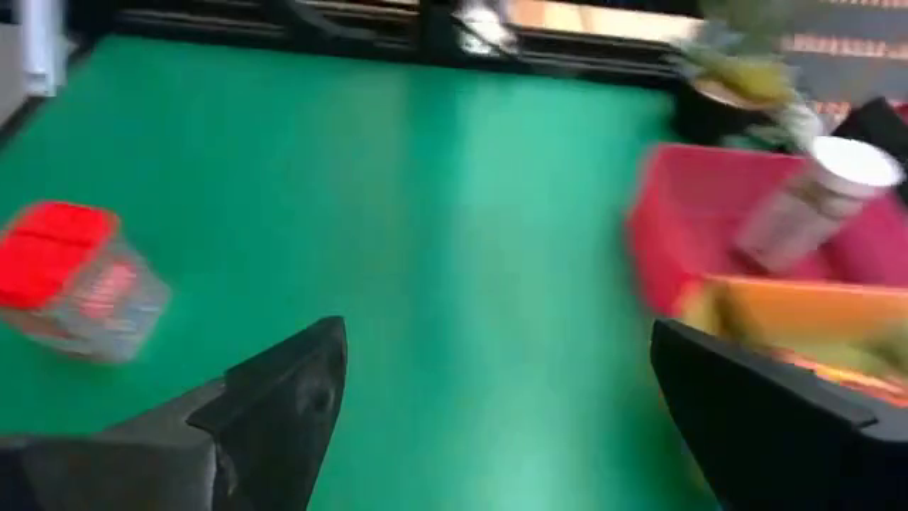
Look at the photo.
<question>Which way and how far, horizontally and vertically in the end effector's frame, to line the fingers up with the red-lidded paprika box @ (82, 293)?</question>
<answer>Left by 8.7 in, down by 2.0 in.</answer>
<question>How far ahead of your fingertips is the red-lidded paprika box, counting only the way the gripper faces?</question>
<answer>5.2 in.</answer>
